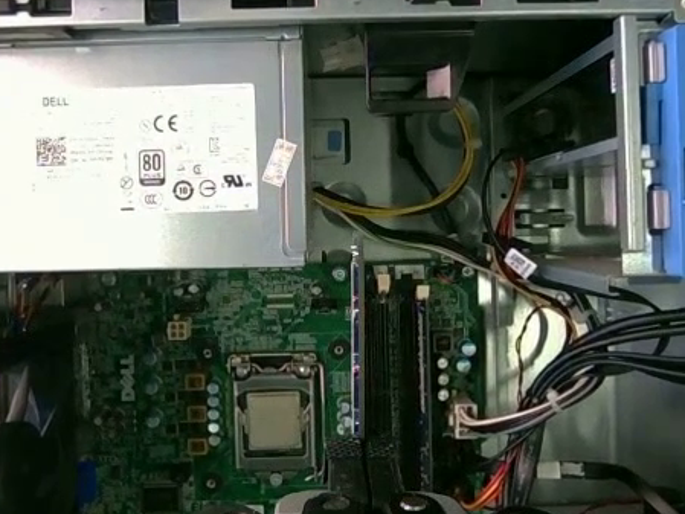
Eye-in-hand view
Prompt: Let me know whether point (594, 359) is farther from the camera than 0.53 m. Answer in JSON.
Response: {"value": false}

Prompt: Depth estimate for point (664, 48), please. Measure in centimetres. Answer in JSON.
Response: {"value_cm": 19.5}

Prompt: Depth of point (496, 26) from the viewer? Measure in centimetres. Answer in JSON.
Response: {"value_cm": 20.5}

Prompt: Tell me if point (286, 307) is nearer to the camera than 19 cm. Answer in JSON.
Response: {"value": false}

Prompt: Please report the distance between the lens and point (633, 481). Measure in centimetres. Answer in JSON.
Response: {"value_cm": 33.9}

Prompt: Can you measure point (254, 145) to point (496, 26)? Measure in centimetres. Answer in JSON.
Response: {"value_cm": 9.3}

